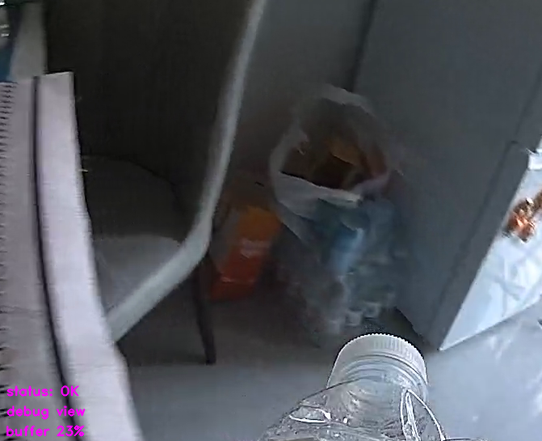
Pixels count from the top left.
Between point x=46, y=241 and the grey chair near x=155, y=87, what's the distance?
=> 557 millimeters
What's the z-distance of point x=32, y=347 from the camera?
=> 201 millimeters
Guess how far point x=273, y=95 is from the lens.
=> 1154 millimeters
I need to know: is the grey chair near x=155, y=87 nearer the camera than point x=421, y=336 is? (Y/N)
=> Y
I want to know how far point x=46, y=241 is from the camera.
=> 260 millimeters
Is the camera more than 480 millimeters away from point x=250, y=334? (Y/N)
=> Y
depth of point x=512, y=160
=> 842 millimeters
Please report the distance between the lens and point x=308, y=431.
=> 111 millimeters
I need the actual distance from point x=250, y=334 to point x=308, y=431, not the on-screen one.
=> 1052 millimeters
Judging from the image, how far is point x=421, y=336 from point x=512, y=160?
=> 528 millimeters
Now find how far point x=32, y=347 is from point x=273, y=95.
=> 1019 millimeters
